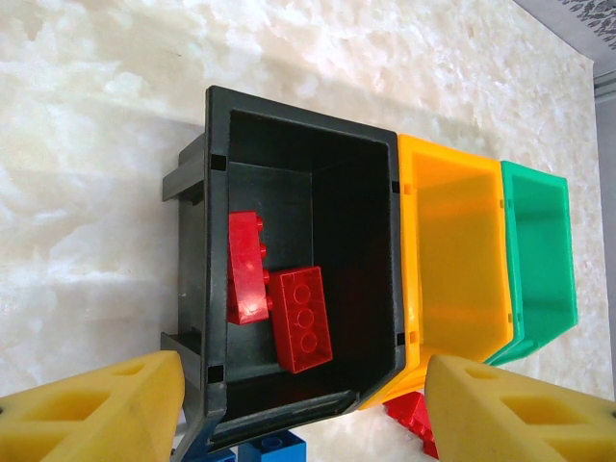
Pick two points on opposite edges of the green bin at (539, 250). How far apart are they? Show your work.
True size ≈ 18.0 cm
Edges: (530, 354), (544, 173)
Apparent size = √((544 − 530)² + (354 − 173)²) = 182 px
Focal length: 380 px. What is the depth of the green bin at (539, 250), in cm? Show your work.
Distance from the camera = focal length × true size ÷ apparent size = 380 × 18.0 ÷ 182 = 37.6 cm
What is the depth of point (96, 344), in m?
0.202
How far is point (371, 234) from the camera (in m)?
0.235
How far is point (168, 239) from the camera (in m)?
0.227
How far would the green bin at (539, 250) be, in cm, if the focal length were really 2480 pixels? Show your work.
Distance from the camera = focal length × true size ÷ apparent size = 2480 × 18.0 ÷ 182 = 245.3 cm
